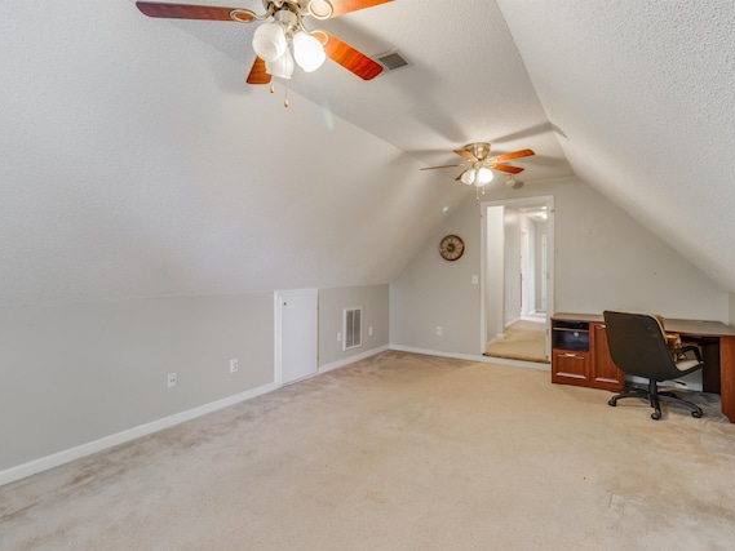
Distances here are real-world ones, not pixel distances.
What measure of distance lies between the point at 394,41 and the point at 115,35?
1.29 metres

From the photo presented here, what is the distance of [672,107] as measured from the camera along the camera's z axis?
52.5 inches

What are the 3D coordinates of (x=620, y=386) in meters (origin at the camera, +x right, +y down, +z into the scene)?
(2.61, 1.15, 3.84)

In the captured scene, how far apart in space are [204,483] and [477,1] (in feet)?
9.57

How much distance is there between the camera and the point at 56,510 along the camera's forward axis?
1.98 meters

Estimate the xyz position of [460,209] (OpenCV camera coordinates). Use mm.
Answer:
(1338, -947, 5350)

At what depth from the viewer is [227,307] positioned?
3.55m

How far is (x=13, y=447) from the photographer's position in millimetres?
2291

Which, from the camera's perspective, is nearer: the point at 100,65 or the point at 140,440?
the point at 100,65

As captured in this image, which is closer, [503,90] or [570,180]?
[503,90]

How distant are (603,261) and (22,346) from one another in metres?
5.47

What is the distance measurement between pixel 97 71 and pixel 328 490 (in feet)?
8.01

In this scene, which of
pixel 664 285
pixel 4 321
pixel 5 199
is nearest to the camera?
pixel 5 199

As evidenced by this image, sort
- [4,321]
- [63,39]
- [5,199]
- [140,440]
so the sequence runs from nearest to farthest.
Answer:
1. [63,39]
2. [5,199]
3. [4,321]
4. [140,440]

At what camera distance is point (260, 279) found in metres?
3.69

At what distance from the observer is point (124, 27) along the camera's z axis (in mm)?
1623

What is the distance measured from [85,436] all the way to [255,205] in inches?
79.5

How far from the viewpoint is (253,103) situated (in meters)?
2.29

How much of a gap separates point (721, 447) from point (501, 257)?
4117mm

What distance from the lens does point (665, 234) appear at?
357 centimetres

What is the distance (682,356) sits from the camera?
3.27 metres

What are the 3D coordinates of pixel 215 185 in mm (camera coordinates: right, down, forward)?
(-1045, -620, 2549)

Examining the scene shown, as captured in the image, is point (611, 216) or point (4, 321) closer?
point (4, 321)
